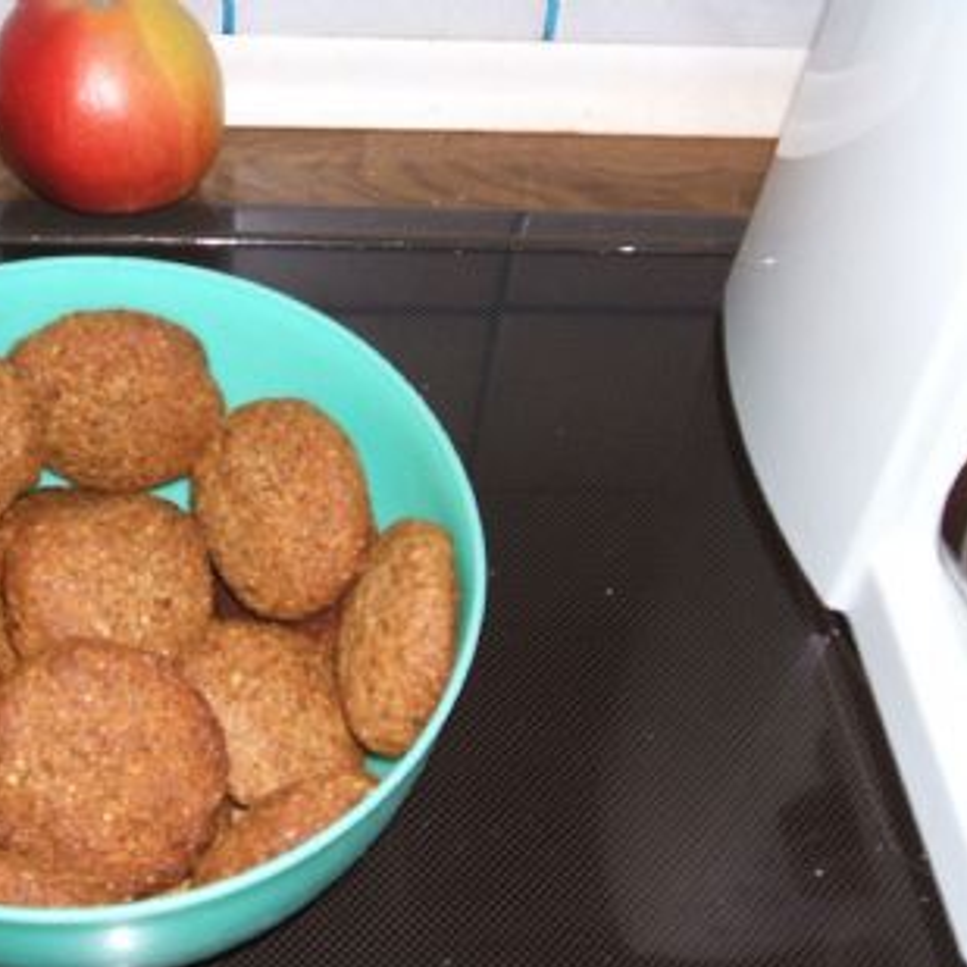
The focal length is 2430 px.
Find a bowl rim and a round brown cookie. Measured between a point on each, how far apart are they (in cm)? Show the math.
Bowl rim: pixel (86, 912), depth ≈ 67.8 cm
Round brown cookie: pixel (101, 768), depth ≈ 73.1 cm
Offset in the image plane ≈ 3.6 cm
Depth offset = 73.1 - 67.8 = 5.3 cm
Straight-line distance = √(offset in the image plane² + depth offset²) = √(3.6² + 5.3²) = 6.4 cm
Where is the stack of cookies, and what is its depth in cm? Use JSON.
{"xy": [82, 618], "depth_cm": 78.2}
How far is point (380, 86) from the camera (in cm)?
109.8
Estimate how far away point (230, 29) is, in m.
1.080
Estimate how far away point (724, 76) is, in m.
1.095
